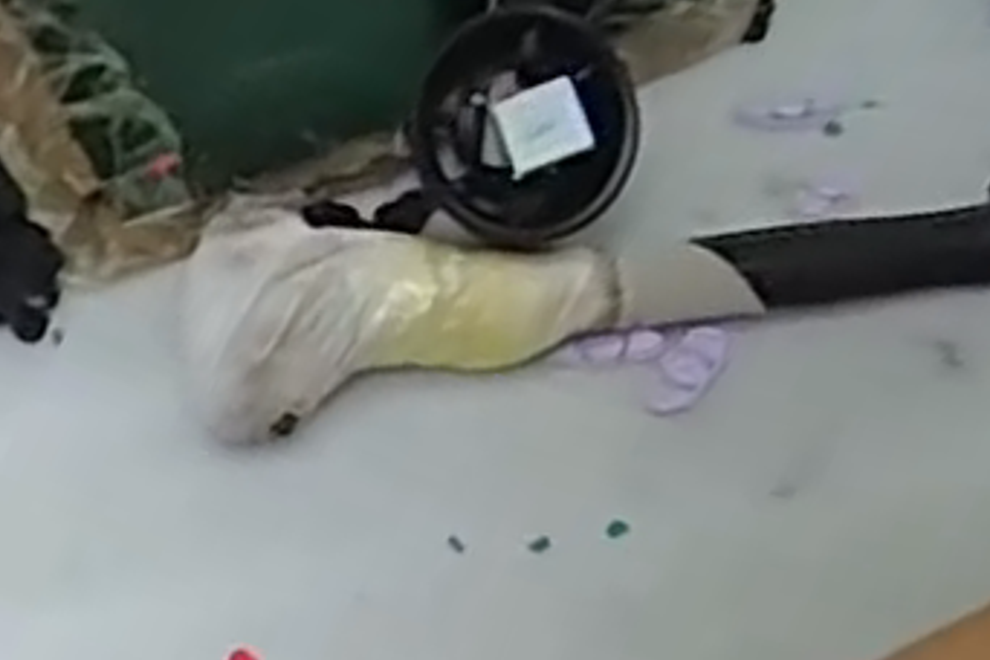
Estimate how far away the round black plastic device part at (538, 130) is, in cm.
46.3
